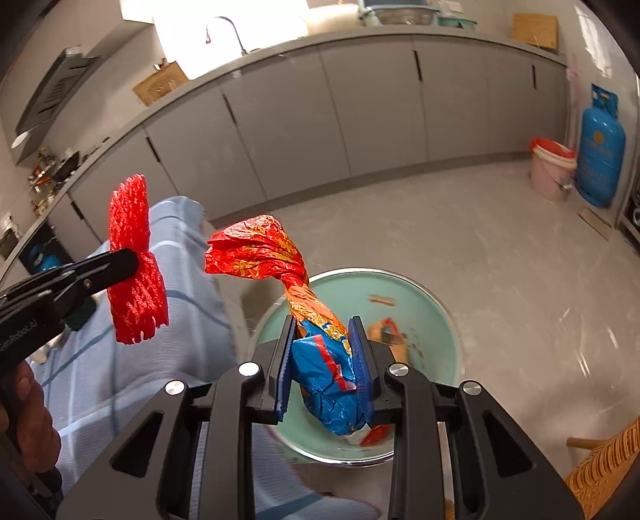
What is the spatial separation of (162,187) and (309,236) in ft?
2.663

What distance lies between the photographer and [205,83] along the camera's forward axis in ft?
2.408

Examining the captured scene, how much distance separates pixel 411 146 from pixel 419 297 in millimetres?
1018

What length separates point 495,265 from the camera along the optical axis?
0.679 meters

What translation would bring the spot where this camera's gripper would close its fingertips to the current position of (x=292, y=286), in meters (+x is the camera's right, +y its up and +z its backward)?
(-0.017, 0.023, -0.011)

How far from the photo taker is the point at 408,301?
279 mm

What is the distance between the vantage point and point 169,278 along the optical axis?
226mm

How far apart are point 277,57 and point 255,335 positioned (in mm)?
999

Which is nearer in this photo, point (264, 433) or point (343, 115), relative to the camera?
point (264, 433)

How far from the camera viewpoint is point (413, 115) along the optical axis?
91.4 cm

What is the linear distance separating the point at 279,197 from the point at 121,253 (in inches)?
43.80

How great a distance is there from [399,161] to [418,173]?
12.9 cm

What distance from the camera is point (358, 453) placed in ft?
0.638

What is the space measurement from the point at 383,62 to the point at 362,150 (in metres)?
0.432

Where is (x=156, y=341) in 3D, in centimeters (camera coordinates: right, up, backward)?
(-13.1, -6.2, -15.8)

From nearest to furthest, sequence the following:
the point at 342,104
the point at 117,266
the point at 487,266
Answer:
the point at 117,266 < the point at 487,266 < the point at 342,104

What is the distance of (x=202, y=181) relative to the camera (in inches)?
41.45

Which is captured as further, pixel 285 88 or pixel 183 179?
pixel 183 179

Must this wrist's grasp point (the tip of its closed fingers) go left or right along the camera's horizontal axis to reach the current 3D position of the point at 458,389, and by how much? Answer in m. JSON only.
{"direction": "right", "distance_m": 0.043}

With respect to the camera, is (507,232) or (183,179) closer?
(507,232)

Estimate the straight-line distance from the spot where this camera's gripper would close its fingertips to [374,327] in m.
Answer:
0.215

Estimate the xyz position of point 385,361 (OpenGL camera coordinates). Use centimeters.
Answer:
(2.4, -3.7, -8.7)

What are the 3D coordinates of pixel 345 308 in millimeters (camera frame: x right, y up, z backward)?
(33, -61, -332)

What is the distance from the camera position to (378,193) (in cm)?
111.6

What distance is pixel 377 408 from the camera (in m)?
0.064

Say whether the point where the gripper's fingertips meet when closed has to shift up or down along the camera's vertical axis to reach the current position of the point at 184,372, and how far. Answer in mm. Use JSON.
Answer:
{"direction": "down", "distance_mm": 44}

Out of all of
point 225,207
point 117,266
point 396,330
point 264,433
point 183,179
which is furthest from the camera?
point 225,207
